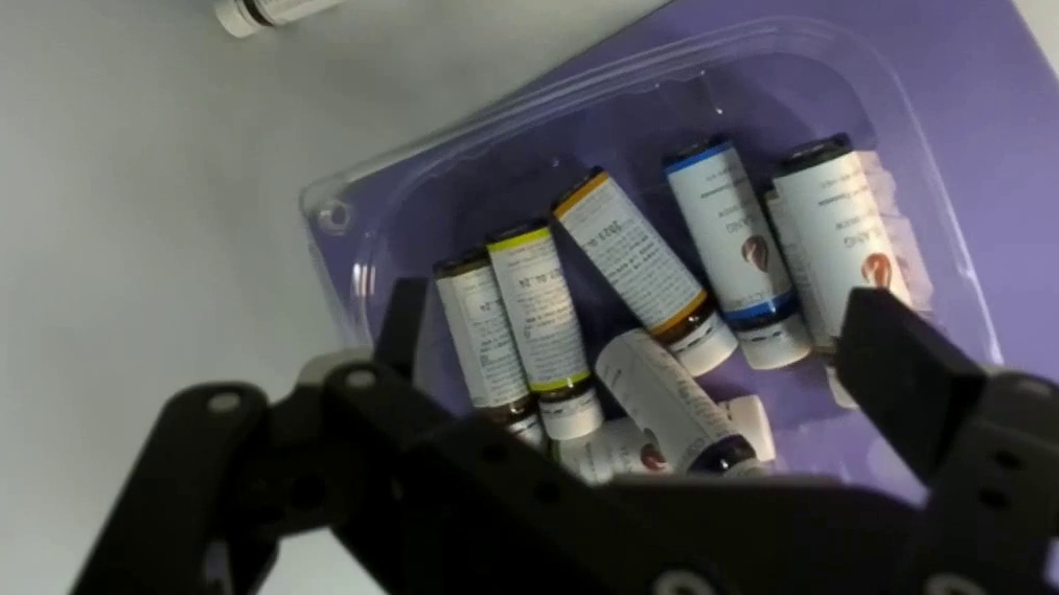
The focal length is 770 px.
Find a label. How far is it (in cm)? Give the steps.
Pixel: (605, 225)
Opposite edges: (578, 190), (683, 319)
Size in the image = √((683 - 578)² + (319 - 190)²) = 166 px
Actual size ≈ 5.6 cm
Depth = focal length × actual size / size in the image = 770 × 5.6 / 166 = 26.0 cm
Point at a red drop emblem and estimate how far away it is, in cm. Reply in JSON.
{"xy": [755, 246], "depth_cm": 24.6}
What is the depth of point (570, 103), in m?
0.28
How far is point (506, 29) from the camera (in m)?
0.29
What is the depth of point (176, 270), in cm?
34.6
